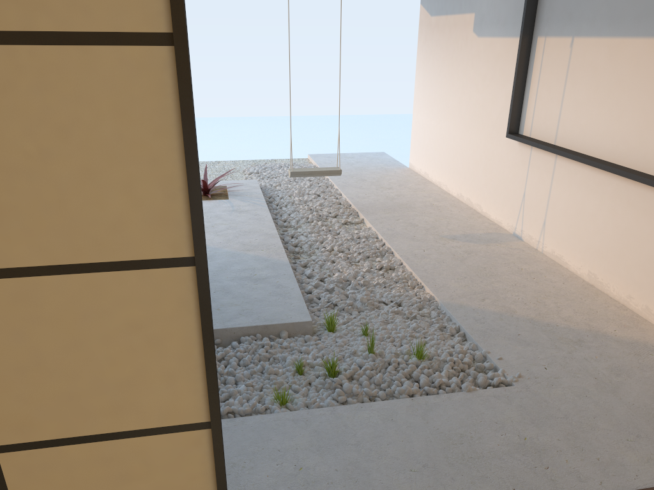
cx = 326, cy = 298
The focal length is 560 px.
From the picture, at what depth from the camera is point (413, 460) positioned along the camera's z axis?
2.15 meters

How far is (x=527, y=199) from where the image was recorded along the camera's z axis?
14.3ft

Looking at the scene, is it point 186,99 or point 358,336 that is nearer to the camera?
point 186,99

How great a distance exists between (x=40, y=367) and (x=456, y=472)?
169 centimetres

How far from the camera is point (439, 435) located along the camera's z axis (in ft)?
7.49

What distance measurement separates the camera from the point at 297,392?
8.58 ft

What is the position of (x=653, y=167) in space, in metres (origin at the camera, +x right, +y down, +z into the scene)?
(1.78, -0.72, 3.08)

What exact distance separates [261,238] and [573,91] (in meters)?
2.37

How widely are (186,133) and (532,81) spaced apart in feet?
13.5

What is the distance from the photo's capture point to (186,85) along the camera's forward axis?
0.62 m

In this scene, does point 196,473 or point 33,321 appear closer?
point 33,321

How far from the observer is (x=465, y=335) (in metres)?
3.11

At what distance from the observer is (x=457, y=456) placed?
2172 millimetres

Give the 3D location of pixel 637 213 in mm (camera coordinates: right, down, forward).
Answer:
(1788, -489, 3244)

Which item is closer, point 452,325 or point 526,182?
point 452,325

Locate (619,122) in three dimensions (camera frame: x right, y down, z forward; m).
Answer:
(1.71, -1.03, 3.30)

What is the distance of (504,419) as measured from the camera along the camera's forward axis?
238cm

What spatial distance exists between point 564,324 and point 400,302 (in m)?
0.94

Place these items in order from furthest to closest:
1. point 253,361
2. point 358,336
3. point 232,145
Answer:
1. point 232,145
2. point 358,336
3. point 253,361

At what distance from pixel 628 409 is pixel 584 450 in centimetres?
41

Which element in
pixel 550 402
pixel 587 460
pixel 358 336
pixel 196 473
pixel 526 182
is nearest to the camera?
pixel 196 473

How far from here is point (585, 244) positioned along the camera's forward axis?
3.73 metres

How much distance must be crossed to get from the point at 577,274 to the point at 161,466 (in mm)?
3591
